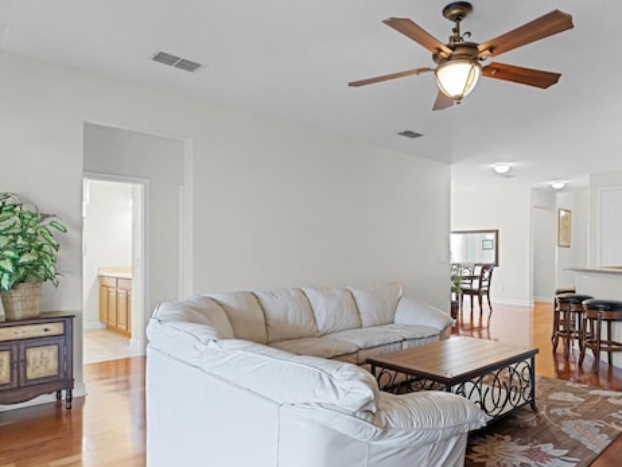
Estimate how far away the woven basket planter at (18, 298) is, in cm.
328.7
